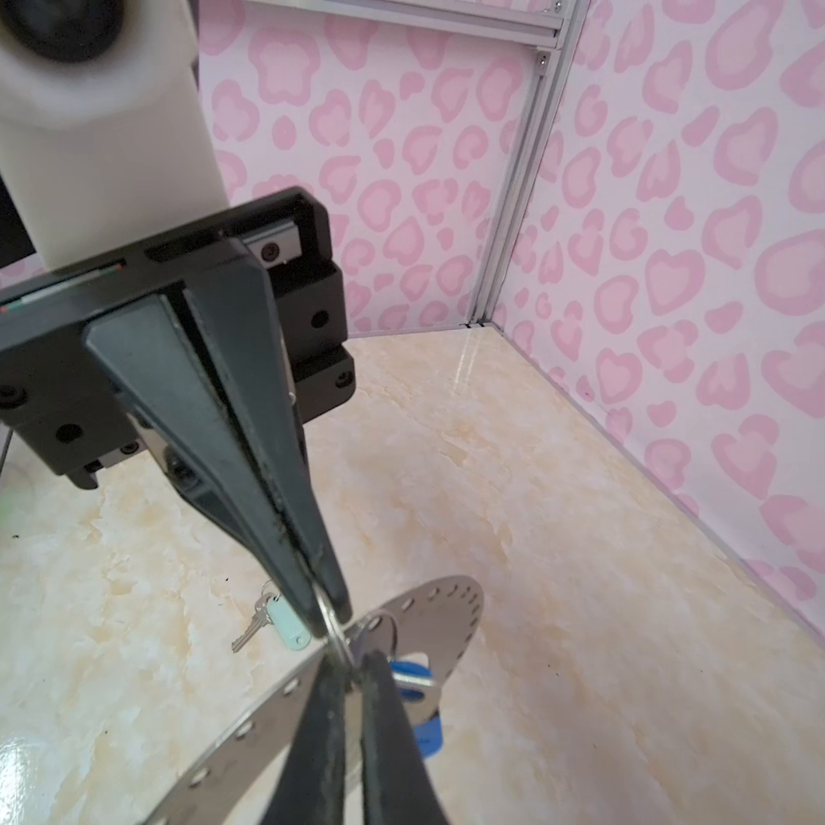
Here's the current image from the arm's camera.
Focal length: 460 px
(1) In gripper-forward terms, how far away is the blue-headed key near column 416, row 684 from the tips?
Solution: 1.6 centimetres
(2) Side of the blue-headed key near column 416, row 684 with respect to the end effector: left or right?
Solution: right
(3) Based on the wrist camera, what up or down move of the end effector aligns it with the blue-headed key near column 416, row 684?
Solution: down 2.4 centimetres
